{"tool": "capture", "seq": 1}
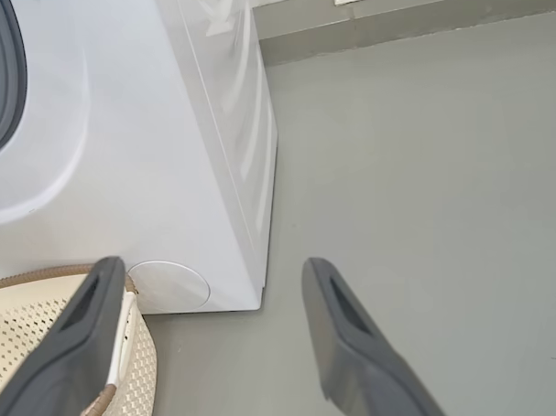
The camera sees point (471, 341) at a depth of fifty-one centimetres.
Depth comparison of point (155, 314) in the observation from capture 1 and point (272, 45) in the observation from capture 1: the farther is point (272, 45) in the observation from capture 1.
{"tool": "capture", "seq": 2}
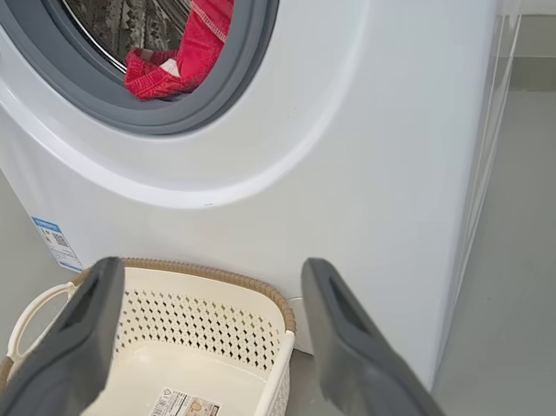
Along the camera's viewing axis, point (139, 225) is fifty-two centimetres out.
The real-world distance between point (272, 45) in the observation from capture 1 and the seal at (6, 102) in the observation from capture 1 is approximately seventy-six centimetres.
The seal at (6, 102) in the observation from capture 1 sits thirty-nine centimetres from the camera.
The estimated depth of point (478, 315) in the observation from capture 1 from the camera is fifty-three centimetres.
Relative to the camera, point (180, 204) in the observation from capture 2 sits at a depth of forty-six centimetres.
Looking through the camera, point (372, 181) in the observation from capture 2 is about thirty-four centimetres away.
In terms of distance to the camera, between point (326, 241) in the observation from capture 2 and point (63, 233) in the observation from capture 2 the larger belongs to point (63, 233) in the observation from capture 2.
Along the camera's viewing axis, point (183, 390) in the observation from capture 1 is fifty-three centimetres out.
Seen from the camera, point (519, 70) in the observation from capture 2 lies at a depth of ninety-three centimetres.
